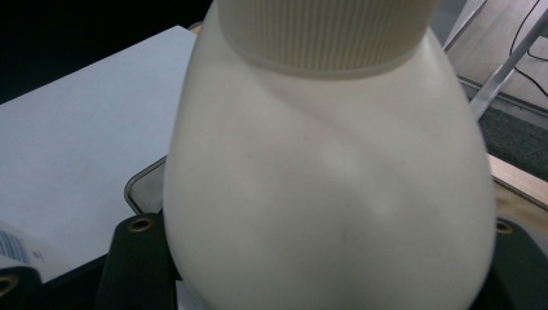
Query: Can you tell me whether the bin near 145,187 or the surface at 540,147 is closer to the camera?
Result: the bin near 145,187
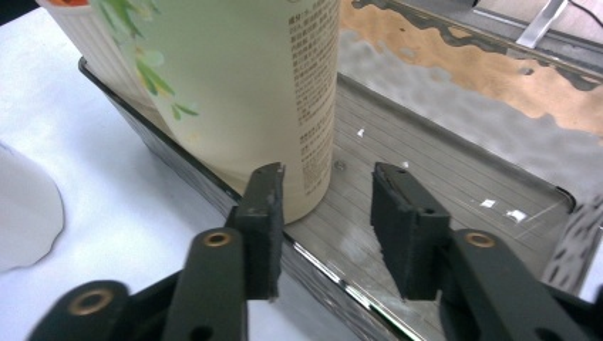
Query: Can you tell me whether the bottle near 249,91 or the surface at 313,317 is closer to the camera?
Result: the bottle near 249,91
